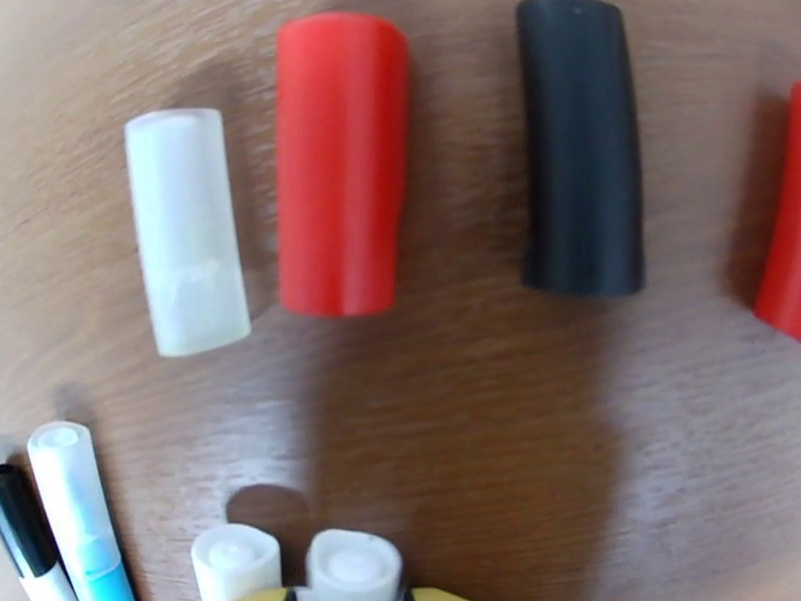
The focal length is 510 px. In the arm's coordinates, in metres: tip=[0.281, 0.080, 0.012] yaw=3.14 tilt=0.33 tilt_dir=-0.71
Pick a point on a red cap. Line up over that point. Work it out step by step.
Red cap: pixel (342, 64)
Where the gripper would land: (373, 599)
Gap right in the image ≈ 0.000 m
Gap up in the image ≈ 0.090 m
Image right, in the arm's axes = (cos(yaw), sin(yaw)) = (cos(3.14), sin(3.14)) = (-1.000, 0.002)
Image up, in the arm's axes = (-sin(yaw), cos(yaw)) = (-0.002, -1.000)
Move = gap right × image right + gap up × image up = 0.000 × (-1.000, 0.002) + 0.090 × (-0.002, -1.000) = (0.000, -0.090) m
Target = tip + move = (0.281, 0.080) + (0.000, -0.090) = (0.281, -0.010) m
Length of the move = √(0.000² + (-0.090)²) = 0.090 m
Lined up before moving (within 0.02 m)? 0.090 ≥ 0.02, so no
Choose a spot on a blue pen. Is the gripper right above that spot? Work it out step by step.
Blue pen: pixel (61, 447)
Where the gripper would land: (373, 599)
Gap right in the image ≈ -0.066 m
Gap up in the image ≈ 0.027 m
Image right, in the arm's axes = (cos(yaw), sin(yaw)) = (cos(3.14), sin(3.14)) = (-1.000, 0.002)
Image up, in the arm's axes = (-sin(yaw), cos(yaw)) = (-0.002, -1.000)
Move = gap right × image right + gap up × image up = -0.066 × (-1.000, 0.002) + 0.027 × (-0.002, -1.000) = (0.066, -0.027) m
Target = tip + move = (0.281, 0.080) + (0.066, -0.027) = (0.347, 0.053) m
Length of the move = √(0.066² + (-0.027)²) = 0.071 m
Lined up (within 0.02 m)? 0.071 ≥ 0.02, so no
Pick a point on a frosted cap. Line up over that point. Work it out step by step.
Frosted cap: pixel (174, 147)
Where the gripper would land: (373, 599)
Gap right in the image ≈ -0.027 m
Gap up in the image ≈ 0.082 m
Image right, in the arm's axes = (cos(yaw), sin(yaw)) = (cos(3.14), sin(3.14)) = (-1.000, 0.002)
Image up, in the arm's axes = (-sin(yaw), cos(yaw)) = (-0.002, -1.000)
Move = gap right × image right + gap up × image up = -0.027 × (-1.000, 0.002) + 0.082 × (-0.002, -1.000) = (0.027, -0.082) m
Target = tip + move = (0.281, 0.080) + (0.027, -0.082) = (0.308, -0.002) m
Length of the move = √(0.027² + (-0.082)²) = 0.086 m
Lined up before moving (within 0.02 m)? 0.086 ≥ 0.02, so no
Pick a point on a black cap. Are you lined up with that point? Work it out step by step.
Black cap: pixel (7, 498)
Where the gripper would land: (373, 599)
Gap right in the image ≈ -0.100 m
Gap up in the image ≈ 0.004 m
Image right, in the arm's axes = (cos(yaw), sin(yaw)) = (cos(3.14), sin(3.14)) = (-1.000, 0.002)
Image up, in the arm's axes = (-sin(yaw), cos(yaw)) = (-0.002, -1.000)
Move = gap right × image right + gap up × image up = -0.100 × (-1.000, 0.002) + 0.004 × (-0.002, -1.000) = (0.100, -0.004) m
Target = tip + move = (0.281, 0.080) + (0.100, -0.004) = (0.381, 0.076) m
Length of the move = √(0.100² + (-0.004)²) = 0.100 m
Lined up (within 0.02 m)? 0.100 ≥ 0.02, so no
